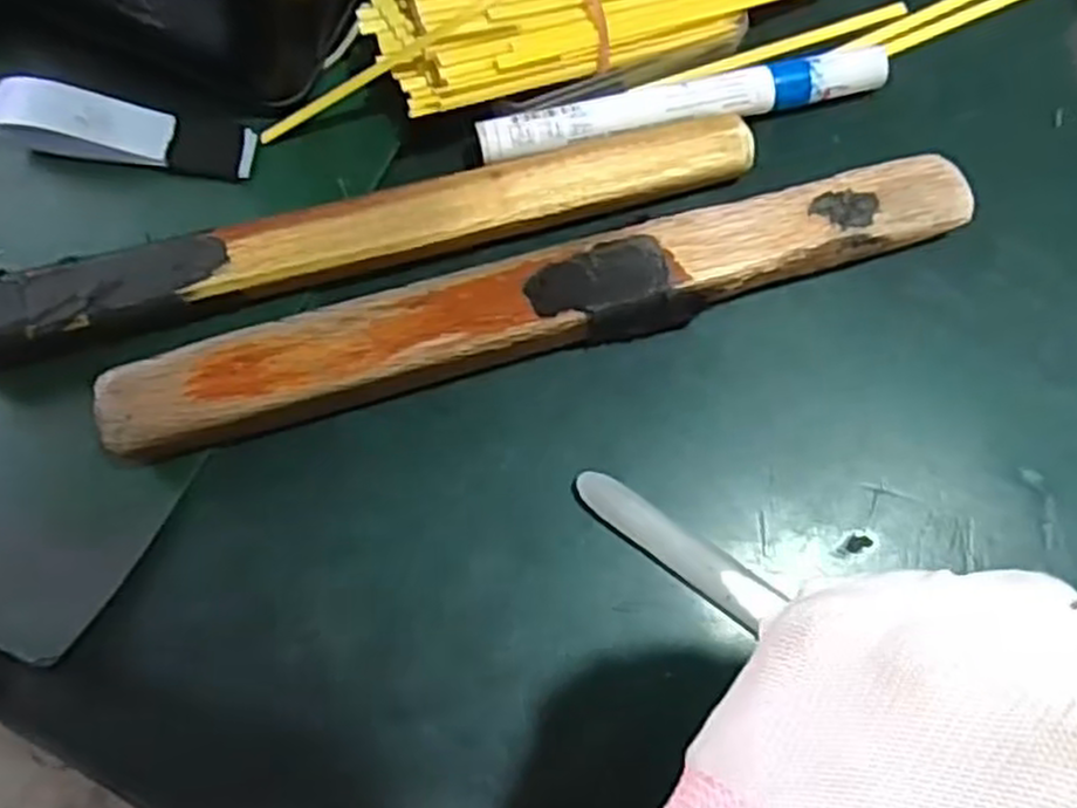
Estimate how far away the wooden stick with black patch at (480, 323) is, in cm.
27.4
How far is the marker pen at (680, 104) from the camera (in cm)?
29.9
